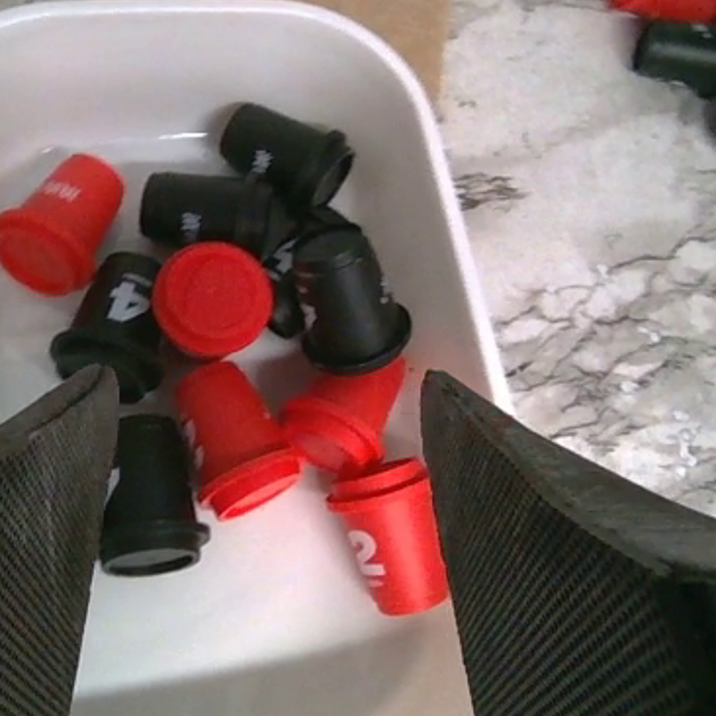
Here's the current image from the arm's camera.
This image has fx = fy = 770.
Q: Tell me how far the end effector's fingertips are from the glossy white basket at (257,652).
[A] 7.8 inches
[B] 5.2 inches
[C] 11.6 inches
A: B
